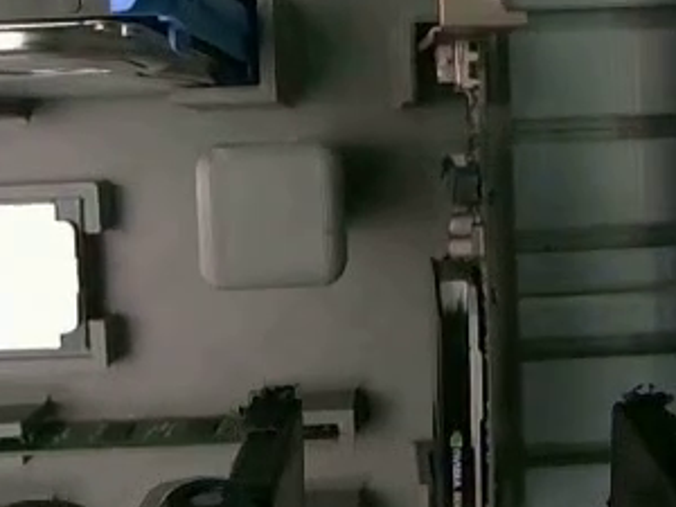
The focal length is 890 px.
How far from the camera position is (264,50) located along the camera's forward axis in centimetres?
27.4

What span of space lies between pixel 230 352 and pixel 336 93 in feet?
0.328

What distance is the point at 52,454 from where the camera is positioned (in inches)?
11.99

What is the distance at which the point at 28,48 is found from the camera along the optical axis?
174 millimetres

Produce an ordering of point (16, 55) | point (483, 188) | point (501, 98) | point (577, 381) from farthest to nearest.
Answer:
1. point (577, 381)
2. point (501, 98)
3. point (483, 188)
4. point (16, 55)

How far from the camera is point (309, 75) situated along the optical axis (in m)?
0.313

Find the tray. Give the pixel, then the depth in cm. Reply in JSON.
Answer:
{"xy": [366, 61], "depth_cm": 31.1}

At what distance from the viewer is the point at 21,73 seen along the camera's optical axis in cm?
21.7

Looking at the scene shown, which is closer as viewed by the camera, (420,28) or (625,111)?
(420,28)

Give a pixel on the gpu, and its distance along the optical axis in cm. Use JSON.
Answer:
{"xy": [460, 397], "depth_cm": 24.7}

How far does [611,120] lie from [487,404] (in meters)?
0.124

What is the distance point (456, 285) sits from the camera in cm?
24.7

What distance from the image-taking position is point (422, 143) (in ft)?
1.029

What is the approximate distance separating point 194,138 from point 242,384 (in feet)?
0.293

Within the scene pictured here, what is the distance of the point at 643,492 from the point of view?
0.127 metres

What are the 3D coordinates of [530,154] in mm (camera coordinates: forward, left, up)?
(316, -70, 36)

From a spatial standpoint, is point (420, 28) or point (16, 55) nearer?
point (16, 55)

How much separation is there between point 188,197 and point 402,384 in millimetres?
102

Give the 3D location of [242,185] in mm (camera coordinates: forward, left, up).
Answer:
(177, 19, 14)
